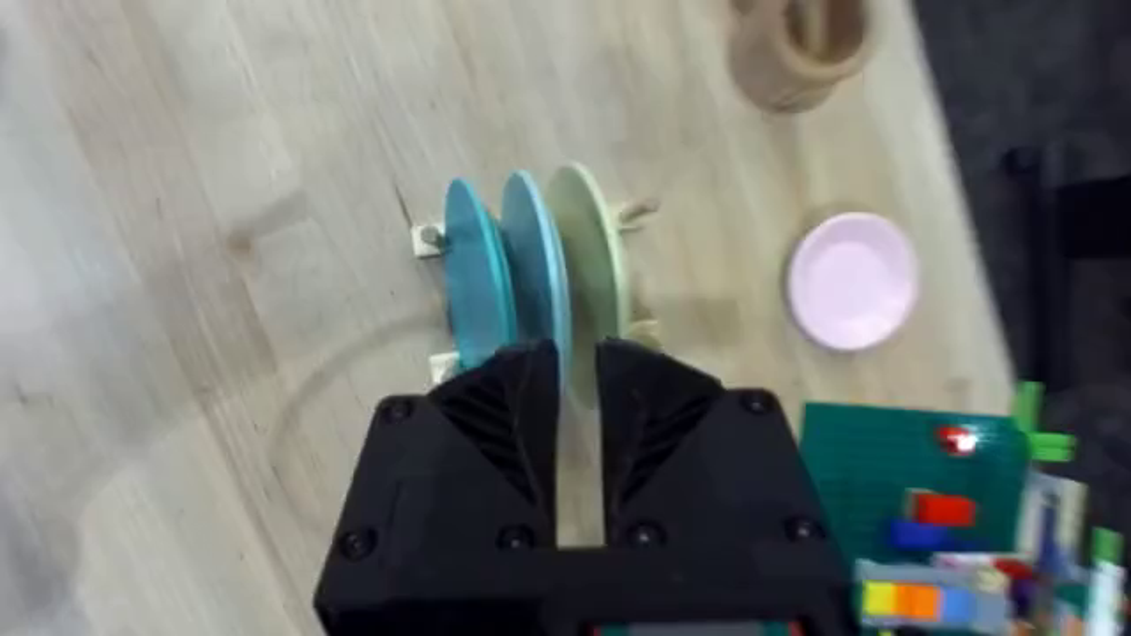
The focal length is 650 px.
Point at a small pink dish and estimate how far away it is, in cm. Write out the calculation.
Position in the image: (854, 265)
Edges: (853, 212), (853, 350)
Span in the image = 350 − 212 = 138 px
Physical span ≈ 8.0 cm
Depth = focal length × physical span ÷ span in the image = 650 × 8.0 ÷ 138 = 37.7 cm
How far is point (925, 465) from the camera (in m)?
0.40
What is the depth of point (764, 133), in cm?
37.4
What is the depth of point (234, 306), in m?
0.34
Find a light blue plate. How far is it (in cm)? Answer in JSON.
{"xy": [478, 272], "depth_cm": 26.7}
